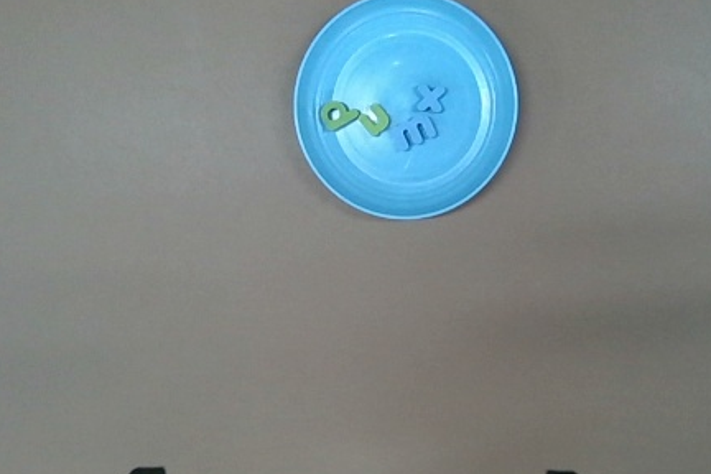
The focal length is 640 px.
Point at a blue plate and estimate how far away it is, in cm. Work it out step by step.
Pixel: (407, 89)
Opposite edges: (295, 104), (517, 104)
Span in pixels = 517 − 295 = 222 px
Physical span ≈ 19.9 cm
Depth = focal length × physical span ÷ span in pixels = 640 × 19.9 ÷ 222 = 57.4 cm
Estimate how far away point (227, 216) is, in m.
0.617
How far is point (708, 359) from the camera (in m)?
0.614
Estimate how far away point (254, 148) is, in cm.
60.5
